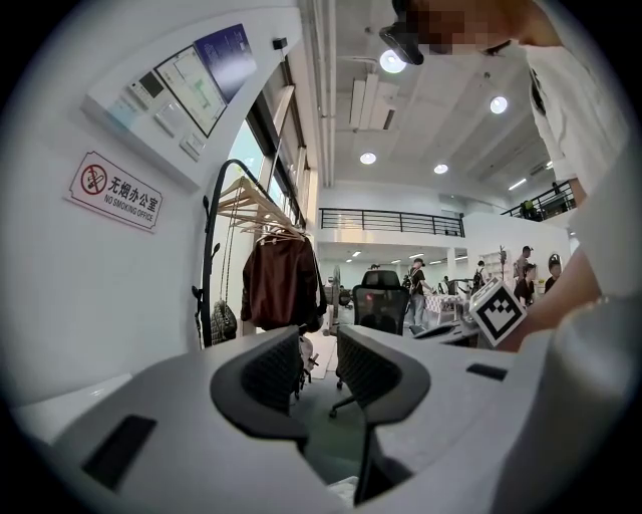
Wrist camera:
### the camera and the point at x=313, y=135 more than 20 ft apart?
No.

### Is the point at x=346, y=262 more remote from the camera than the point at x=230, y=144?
Yes.

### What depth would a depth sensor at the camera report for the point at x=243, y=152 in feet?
4.0 ft.

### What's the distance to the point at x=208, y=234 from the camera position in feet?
1.4 ft.

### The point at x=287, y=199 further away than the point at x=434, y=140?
No.

